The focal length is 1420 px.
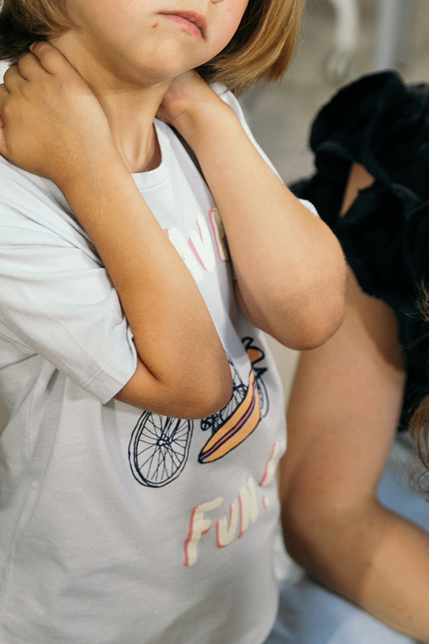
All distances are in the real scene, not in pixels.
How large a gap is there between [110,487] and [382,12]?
2.04m

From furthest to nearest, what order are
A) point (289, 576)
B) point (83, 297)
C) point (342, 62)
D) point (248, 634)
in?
1. point (342, 62)
2. point (289, 576)
3. point (248, 634)
4. point (83, 297)

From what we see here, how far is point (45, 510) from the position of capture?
3.40ft

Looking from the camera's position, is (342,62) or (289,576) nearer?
(289,576)

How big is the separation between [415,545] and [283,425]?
20cm

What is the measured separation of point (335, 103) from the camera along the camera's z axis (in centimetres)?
134

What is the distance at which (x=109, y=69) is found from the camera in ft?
3.27

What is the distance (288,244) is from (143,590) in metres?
0.28

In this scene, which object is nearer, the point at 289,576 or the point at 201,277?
the point at 201,277

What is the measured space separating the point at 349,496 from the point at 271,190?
0.33 m

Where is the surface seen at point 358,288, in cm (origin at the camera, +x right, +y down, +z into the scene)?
(13, -3, 128)

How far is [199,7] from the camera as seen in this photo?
932mm

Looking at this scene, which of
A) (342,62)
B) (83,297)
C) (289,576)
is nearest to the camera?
(83,297)

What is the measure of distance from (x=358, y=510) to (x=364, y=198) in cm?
28

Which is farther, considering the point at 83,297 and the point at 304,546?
the point at 304,546

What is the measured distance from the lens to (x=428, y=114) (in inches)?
53.1

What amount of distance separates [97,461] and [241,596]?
20cm

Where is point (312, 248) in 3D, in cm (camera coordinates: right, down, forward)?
(7, -5, 105)

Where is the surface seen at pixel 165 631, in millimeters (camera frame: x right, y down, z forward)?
(-38, 237, 1097)

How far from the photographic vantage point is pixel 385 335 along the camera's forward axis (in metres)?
1.28

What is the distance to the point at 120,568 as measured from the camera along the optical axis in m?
1.06

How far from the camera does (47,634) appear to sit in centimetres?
107

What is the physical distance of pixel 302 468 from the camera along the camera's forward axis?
4.19ft
